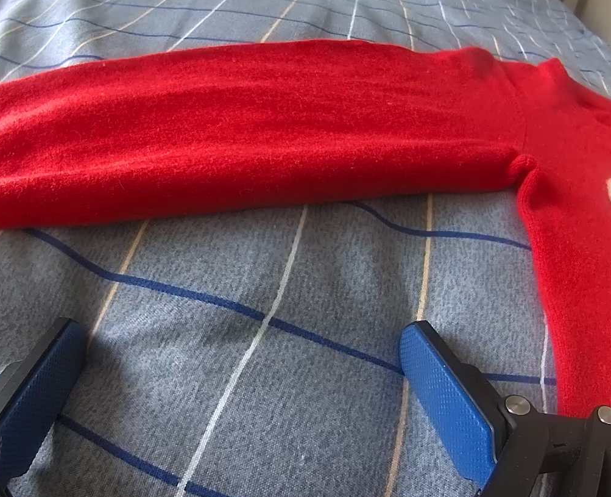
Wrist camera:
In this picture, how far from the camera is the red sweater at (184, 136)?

12.5 centimetres

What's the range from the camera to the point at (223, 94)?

14.2 centimetres

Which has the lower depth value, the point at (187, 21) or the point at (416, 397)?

The point at (416, 397)

